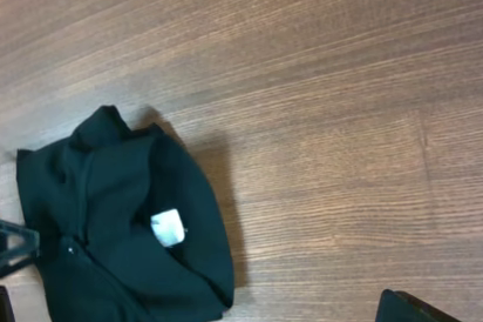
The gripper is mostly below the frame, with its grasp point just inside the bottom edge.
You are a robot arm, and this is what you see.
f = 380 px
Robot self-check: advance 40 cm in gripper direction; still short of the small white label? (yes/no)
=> no
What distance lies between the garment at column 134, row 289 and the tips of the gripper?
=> Something like 26.7 cm.
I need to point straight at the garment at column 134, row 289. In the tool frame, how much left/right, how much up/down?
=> Move the gripper 6.3 cm to the left and 17.2 cm down.
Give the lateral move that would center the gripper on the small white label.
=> 3.3 cm to the left.
